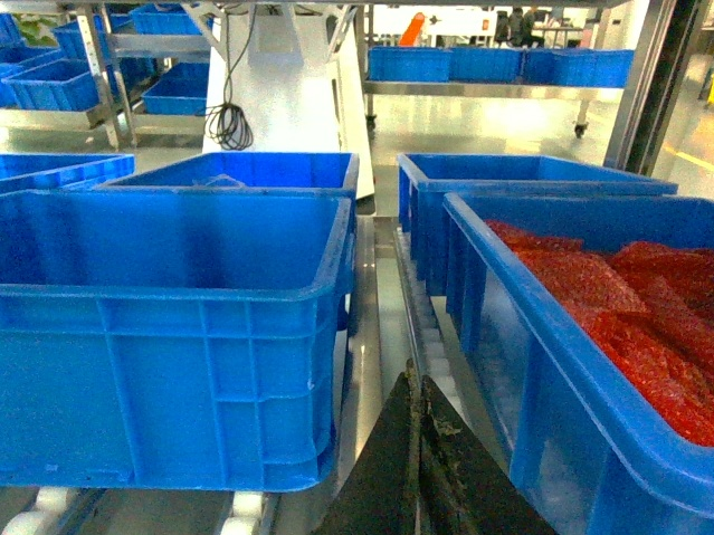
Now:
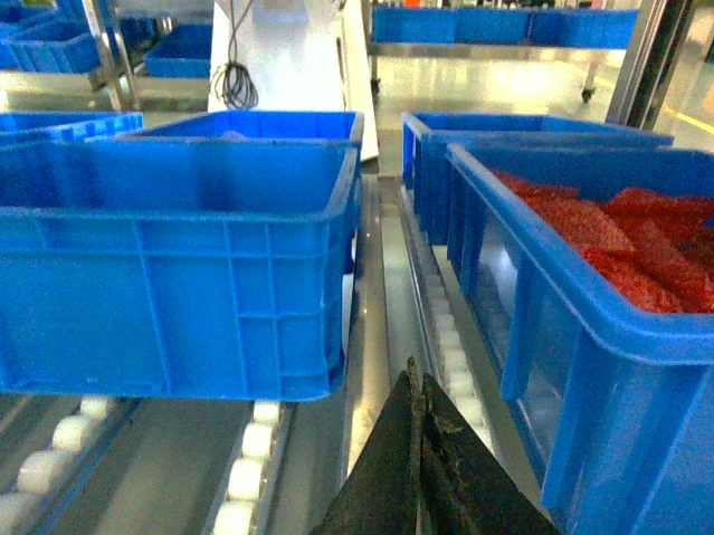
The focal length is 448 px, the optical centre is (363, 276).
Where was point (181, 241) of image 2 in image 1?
[152, 321]
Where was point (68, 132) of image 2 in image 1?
[56, 177]
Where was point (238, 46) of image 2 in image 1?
[233, 87]
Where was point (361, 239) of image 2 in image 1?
[356, 288]
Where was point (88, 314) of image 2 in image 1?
[48, 397]
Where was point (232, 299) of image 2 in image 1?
[209, 383]
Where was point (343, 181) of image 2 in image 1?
[334, 242]
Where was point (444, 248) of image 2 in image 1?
[442, 299]
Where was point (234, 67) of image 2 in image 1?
[229, 108]
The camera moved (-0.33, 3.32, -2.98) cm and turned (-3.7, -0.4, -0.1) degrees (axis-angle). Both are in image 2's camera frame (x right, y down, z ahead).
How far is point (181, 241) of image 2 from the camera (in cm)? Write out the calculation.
Same point in image 1: (152, 321)
Lens distortion: small
Without the rotation = (152, 321) rotated by (3.7, 0.4, 0.1) degrees = (157, 291)
Disparity in y = 291 - 241 = 50 px
Pixels from centre = 291 - 276 = 15 px
Depth = (focal length * move down - pixels from centre * move ahead) / disparity = (448 * 3.32 - 15 * (-2.98)) / 50 = (1487.36 - (-44.7)) / 50 = 1532.06 / 50 = 30.6 cm
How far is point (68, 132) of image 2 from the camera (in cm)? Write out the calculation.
Same point in image 1: (56, 177)
Lens distortion: small
Without the rotation = (56, 177) rotated by (3.7, 0.4, 0.1) degrees = (56, 146)
Disparity in y = 146 - 132 = 14 px
Pixels from centre = 146 - 276 = -130 px
Depth = (focal length * move down - pixels from centre * move ahead) / disparity = (448 * 3.32 - (-130) * (-2.98)) / 14 = (1487.36 - 387.4) / 14 = 1099.96 / 14 = 78.6 cm
